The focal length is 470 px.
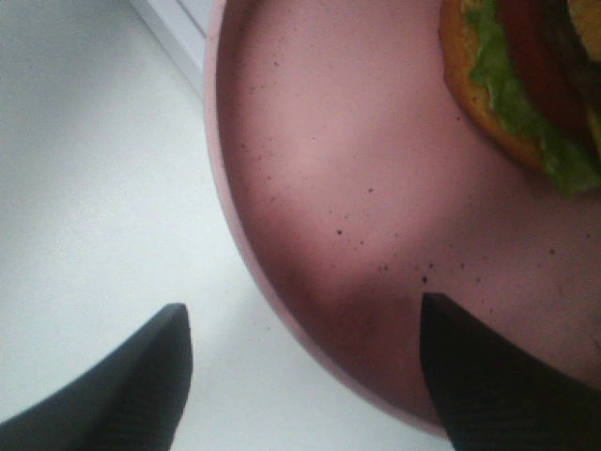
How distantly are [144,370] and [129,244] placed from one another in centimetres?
10.9

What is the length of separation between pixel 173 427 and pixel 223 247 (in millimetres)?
97

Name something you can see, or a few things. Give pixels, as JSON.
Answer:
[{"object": "pink plate", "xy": [376, 188]}, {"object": "burger", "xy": [526, 94]}]

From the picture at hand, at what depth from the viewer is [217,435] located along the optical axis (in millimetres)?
190

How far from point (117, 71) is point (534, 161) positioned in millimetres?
164

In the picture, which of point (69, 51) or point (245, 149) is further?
point (69, 51)

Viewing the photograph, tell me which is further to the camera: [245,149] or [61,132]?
[61,132]

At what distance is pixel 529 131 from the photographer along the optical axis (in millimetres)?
170

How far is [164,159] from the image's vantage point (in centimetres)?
19.2

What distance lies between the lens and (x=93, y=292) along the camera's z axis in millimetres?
183

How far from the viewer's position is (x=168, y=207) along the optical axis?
0.626ft

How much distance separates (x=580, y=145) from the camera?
16.7 cm

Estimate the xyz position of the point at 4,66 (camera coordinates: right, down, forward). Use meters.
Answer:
(-0.113, -0.054, 0.180)

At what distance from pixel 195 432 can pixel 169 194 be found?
9.6cm

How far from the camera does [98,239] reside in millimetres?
184

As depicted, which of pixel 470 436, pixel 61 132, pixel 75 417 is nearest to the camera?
pixel 75 417

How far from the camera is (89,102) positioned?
186mm

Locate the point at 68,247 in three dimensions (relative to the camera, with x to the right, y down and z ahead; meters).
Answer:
(-0.089, 0.015, 0.182)
